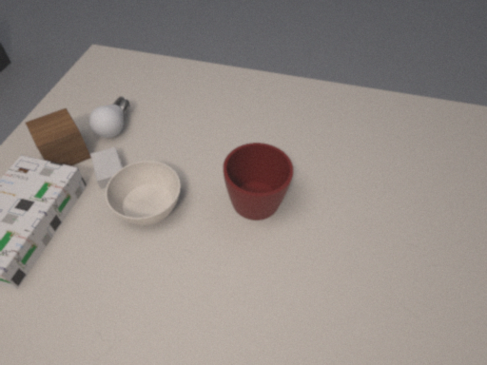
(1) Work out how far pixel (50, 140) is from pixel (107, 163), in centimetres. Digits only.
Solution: 5.8
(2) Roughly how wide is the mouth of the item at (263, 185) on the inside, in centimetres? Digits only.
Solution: 5.9
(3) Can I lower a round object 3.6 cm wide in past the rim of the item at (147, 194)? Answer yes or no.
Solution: Yes.
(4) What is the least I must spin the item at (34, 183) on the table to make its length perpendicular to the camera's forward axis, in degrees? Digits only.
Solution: 75
